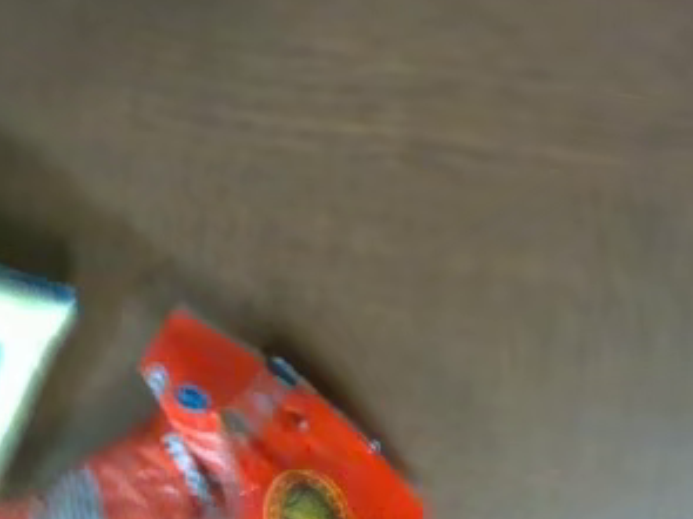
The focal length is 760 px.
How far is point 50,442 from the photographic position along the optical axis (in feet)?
0.971

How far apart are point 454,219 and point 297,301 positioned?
0.211 ft

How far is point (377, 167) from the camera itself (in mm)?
283

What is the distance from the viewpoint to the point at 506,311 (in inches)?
10.76

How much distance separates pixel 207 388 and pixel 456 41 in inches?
5.97

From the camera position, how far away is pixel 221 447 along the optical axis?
0.799 ft

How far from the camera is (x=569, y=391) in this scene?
26.9cm

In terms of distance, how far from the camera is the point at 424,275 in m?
0.278

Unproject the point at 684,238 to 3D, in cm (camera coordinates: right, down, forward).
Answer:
(11.2, -0.7, 26.7)

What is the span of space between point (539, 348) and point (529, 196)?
0.174 ft

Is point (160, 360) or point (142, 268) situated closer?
point (160, 360)

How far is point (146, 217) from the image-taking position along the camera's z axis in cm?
29.6

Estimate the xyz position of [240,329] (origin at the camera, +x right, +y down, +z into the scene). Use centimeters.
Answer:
(-4.1, 2.7, 28.7)

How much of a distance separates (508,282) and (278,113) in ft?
0.345

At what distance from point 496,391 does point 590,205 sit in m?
0.071

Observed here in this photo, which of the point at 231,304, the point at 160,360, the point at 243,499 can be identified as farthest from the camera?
the point at 231,304

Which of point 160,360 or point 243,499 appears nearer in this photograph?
point 243,499

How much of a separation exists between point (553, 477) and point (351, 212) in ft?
0.383

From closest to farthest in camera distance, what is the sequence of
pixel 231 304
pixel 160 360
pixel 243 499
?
pixel 243 499 → pixel 160 360 → pixel 231 304

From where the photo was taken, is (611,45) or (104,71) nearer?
(611,45)

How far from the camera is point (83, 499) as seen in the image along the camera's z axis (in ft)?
0.827

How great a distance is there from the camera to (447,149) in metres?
0.280

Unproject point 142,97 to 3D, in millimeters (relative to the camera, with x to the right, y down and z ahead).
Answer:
(-82, -64, 299)
